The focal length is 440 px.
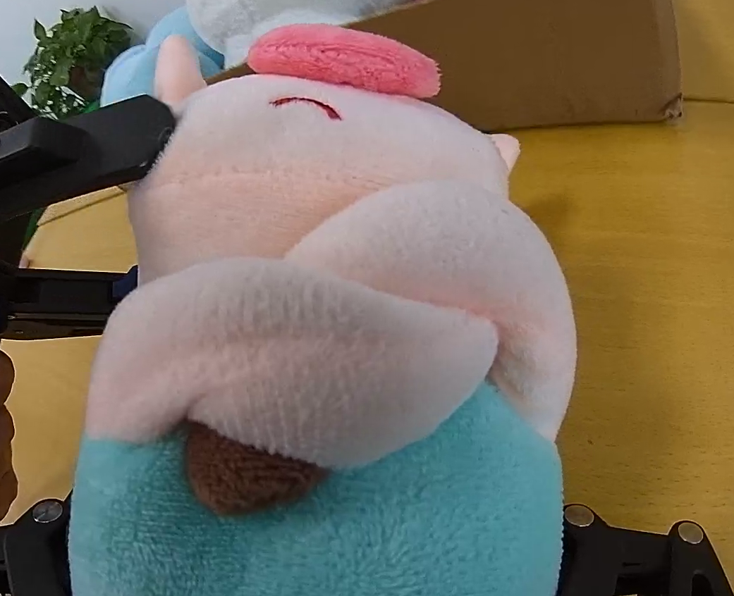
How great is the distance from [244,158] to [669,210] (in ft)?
0.554

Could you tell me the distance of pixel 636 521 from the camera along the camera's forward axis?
104mm

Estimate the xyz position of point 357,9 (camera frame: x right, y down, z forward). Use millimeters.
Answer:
(0, -151, 193)

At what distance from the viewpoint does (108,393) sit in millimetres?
56

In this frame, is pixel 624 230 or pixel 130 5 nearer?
pixel 624 230

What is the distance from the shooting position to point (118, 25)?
3.183ft

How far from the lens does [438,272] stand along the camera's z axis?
0.063 meters

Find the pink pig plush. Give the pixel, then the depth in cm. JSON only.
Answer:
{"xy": [338, 313], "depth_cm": 5.7}

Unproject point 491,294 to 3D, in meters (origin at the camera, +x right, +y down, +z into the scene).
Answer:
(0.019, 0.000, 0.065)

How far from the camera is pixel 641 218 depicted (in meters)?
0.154

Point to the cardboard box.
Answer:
(563, 53)

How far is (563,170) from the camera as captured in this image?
186 millimetres

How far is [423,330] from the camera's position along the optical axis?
0.199ft

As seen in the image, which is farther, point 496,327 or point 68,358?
point 68,358

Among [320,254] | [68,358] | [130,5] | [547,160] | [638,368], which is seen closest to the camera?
[320,254]

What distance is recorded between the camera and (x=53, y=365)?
1.137ft

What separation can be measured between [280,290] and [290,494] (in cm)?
2.8

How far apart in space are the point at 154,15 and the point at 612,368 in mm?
1446

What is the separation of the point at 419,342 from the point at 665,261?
0.454 feet
